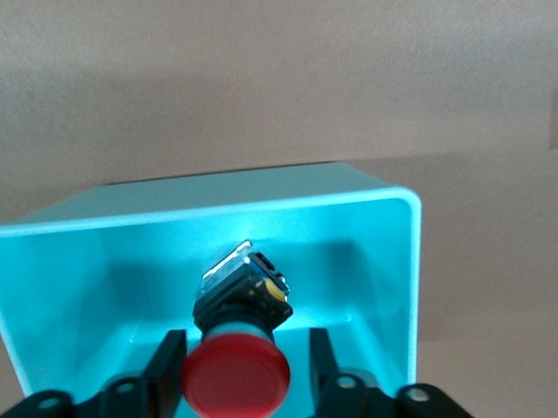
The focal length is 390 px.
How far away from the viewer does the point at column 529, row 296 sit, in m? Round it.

Around 0.22 metres.

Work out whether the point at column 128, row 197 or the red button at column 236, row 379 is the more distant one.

The point at column 128, row 197.

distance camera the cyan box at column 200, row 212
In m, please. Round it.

Around 0.12 metres.

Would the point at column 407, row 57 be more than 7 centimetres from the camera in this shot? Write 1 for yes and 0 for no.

1

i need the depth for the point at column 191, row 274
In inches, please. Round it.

Around 8 inches.

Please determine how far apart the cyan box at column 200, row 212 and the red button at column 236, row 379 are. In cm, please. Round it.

Around 6 centimetres.

